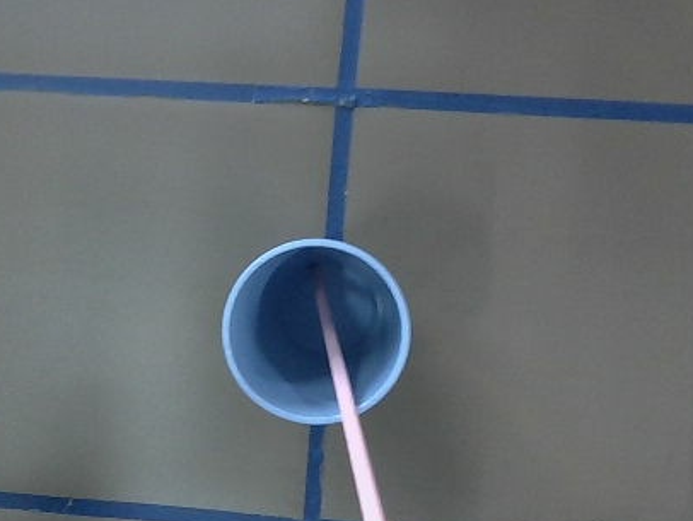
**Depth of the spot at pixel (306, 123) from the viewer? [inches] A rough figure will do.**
roughly 17 inches

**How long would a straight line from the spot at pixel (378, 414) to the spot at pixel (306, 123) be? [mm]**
roughly 164 millimeters

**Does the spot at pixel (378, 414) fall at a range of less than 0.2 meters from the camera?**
no

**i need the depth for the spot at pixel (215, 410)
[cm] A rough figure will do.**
roughly 44 centimeters

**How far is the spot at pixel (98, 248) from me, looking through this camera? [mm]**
roughly 442 millimeters

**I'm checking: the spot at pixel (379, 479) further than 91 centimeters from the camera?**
no

